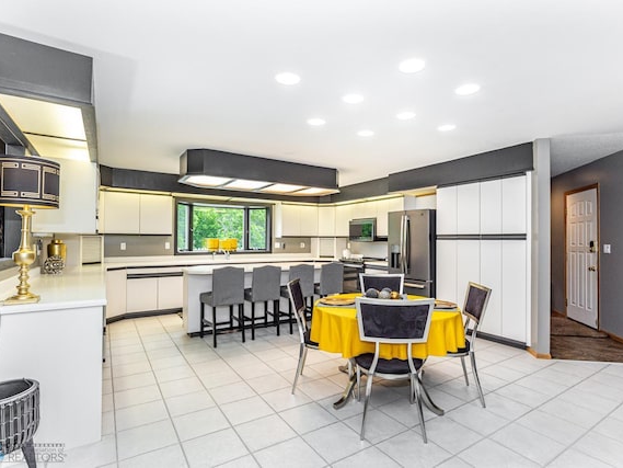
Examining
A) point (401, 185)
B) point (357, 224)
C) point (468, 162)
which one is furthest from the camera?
point (357, 224)

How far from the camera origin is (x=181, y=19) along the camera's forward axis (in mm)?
1826

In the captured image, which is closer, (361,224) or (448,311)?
(448,311)

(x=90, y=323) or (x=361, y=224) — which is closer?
(x=90, y=323)

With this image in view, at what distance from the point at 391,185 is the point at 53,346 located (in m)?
4.96

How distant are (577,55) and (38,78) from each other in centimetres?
313

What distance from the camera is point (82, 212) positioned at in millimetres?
3482

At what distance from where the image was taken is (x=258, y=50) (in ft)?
6.99

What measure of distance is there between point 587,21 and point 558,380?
2.94 m

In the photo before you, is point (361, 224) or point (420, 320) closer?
point (420, 320)

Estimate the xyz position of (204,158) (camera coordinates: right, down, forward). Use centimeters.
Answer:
(-129, -91, 438)

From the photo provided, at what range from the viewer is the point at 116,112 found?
3.19 m

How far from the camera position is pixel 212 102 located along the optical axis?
2941 millimetres

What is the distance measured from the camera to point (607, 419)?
253 cm

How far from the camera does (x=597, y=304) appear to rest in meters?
5.03

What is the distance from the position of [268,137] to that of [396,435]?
301 centimetres

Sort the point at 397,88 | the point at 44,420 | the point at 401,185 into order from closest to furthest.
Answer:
1. the point at 44,420
2. the point at 397,88
3. the point at 401,185

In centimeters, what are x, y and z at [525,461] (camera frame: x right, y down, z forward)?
(123, 131, 205)

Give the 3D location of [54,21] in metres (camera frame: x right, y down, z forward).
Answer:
(-1.31, -1.08, 1.86)

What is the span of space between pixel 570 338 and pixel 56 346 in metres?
5.59

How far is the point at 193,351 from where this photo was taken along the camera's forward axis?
409cm

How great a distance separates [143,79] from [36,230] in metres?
1.68

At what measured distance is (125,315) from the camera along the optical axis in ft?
18.2
